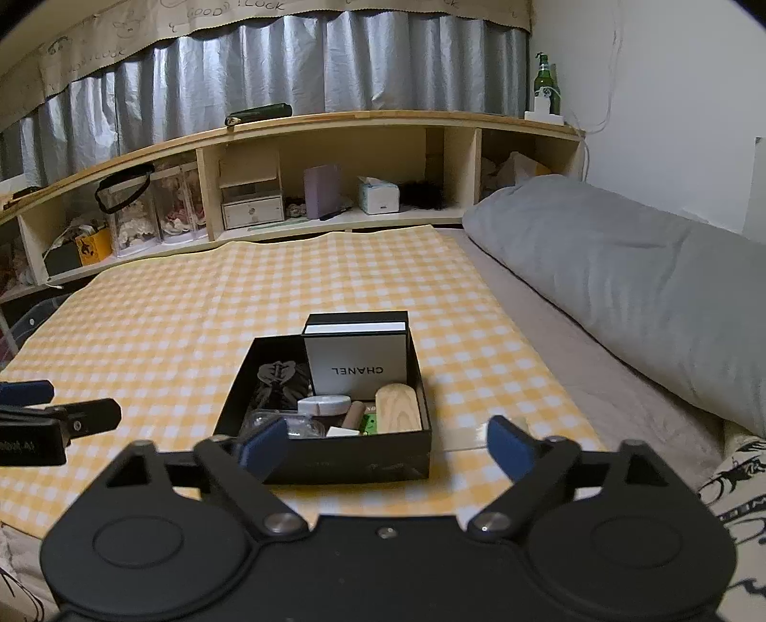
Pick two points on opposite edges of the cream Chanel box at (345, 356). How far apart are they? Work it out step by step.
Physical span: about 10.6 cm
Endpoints: (307, 358), (406, 355)
Apparent span = sqrt((406 - 307)^2 + (358 - 355)^2) = 99 px
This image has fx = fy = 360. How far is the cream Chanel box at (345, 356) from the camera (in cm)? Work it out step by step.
Distance from the camera = focal length * physical span / apparent span = 360 * 10.6 / 99 = 38.5 cm
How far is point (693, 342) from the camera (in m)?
0.313
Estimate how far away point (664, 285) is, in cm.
38.7
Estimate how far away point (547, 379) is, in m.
0.430
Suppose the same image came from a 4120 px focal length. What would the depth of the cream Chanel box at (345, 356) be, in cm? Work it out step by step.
Distance from the camera = focal length * physical span / apparent span = 4120 * 10.6 / 99 = 441.1 cm
